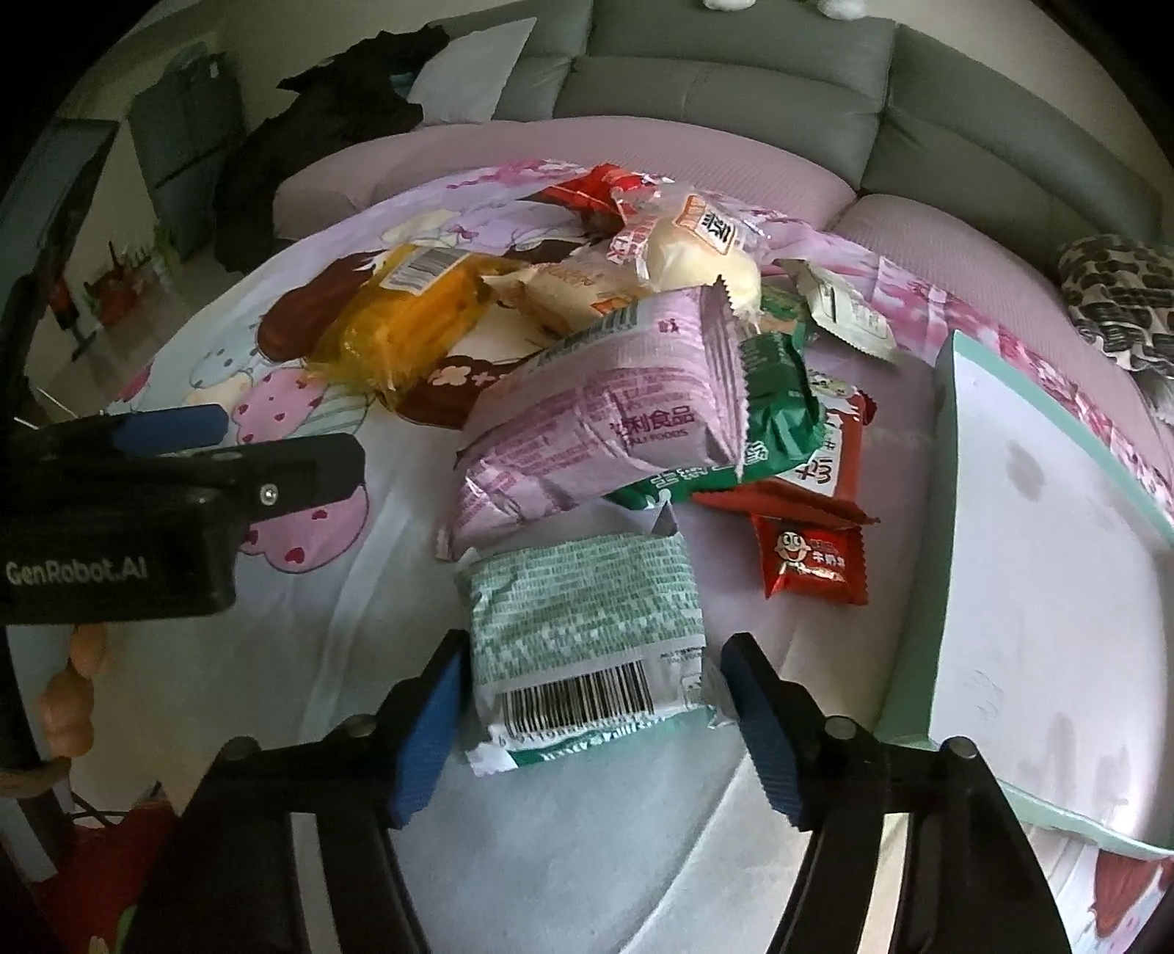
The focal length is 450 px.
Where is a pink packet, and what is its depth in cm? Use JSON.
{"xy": [637, 395], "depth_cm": 9.9}
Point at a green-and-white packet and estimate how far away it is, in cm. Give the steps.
Location: (588, 634)
Opposite edges: (472, 676), (700, 613)
Apparent size = √((700 − 472)² + (676 − 613)²) = 237 px
True size ≈ 5.8 cm
Depth = focal length × true size ÷ apparent size = 450 × 5.8 ÷ 237 = 11.0 cm
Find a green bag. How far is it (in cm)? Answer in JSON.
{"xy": [784, 432], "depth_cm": 11.6}
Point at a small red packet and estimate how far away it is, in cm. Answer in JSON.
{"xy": [817, 561], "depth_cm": 12.6}
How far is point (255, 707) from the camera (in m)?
0.109
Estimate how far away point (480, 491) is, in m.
0.131
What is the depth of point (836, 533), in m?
0.132
